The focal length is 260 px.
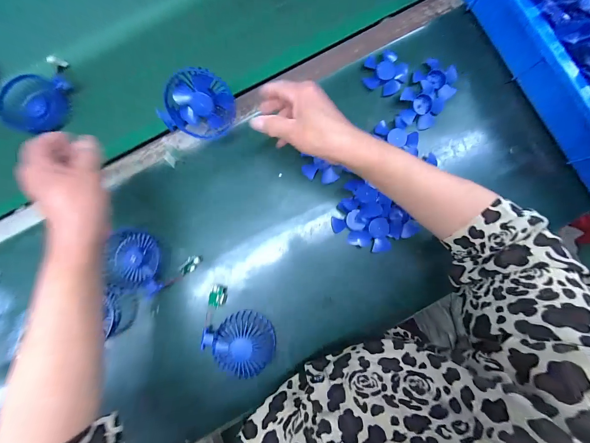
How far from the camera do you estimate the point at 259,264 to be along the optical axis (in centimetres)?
41.2

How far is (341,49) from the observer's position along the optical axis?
0.42m

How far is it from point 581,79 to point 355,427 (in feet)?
1.67

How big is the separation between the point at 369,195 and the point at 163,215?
0.31 meters

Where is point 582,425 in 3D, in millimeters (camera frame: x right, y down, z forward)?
(178, 126, 158)

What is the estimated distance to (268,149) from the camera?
40.3 centimetres

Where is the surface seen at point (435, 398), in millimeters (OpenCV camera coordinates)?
(123, 155, 225)

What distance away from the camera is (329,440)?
0.760 ft

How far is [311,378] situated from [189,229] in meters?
0.27

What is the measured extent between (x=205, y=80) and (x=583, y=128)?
0.53m

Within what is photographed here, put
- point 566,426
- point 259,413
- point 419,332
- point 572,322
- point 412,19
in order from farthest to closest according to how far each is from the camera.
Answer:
point 419,332 > point 412,19 > point 259,413 > point 572,322 > point 566,426

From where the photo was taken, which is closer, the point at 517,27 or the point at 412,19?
the point at 517,27

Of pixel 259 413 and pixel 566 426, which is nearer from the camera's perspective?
pixel 566 426

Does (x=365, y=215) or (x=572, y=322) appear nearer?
(x=572, y=322)

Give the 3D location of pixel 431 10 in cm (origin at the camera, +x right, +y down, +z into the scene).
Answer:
(22.8, -35.1, 42.6)

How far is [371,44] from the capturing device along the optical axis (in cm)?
41.6

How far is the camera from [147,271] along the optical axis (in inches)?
15.13

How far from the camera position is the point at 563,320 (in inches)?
8.10

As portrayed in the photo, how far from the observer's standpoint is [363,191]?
0.38m

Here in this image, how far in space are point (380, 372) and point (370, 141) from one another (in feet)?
0.78

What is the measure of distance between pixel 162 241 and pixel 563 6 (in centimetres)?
65.0

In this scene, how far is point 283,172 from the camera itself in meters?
0.41

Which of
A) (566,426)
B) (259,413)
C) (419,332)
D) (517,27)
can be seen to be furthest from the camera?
(419,332)
